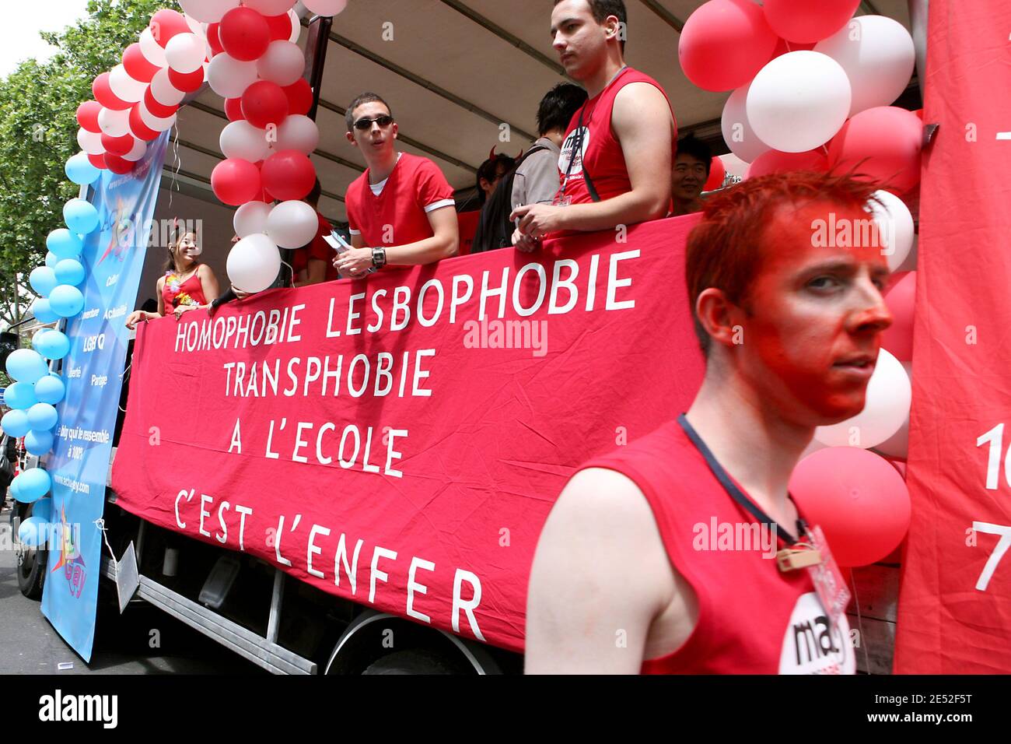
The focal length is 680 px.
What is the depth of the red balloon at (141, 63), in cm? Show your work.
Edges: (124, 50), (151, 79)
Physical size ≈ 28.8 cm
Size in pixels = √((151 - 124)² + (79 - 50)²) = 40 px
Distance = focal length · physical size / size in pixels = 680 · 28.8 / 40 = 489.6 cm
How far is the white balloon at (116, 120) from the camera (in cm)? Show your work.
Edges: (98, 122), (129, 122)
Physical size ≈ 24.4 cm
Size in pixels = 129 - 98 = 31 px
Distance = focal length · physical size / size in pixels = 680 · 24.4 / 31 = 535.2 cm
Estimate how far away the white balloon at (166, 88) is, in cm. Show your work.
Edges: (156, 72), (179, 104)
Physical size ≈ 26.7 cm
Size in pixels = √((179 - 156)² + (104 - 72)²) = 39 px
Distance = focal length · physical size / size in pixels = 680 · 26.7 / 39 = 465.5 cm
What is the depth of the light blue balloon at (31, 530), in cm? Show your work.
Edges: (33, 516), (33, 548)
Physical size ≈ 27.1 cm
Size in pixels = 548 - 516 = 32 px
Distance = focal length · physical size / size in pixels = 680 · 27.1 / 32 = 575.9 cm
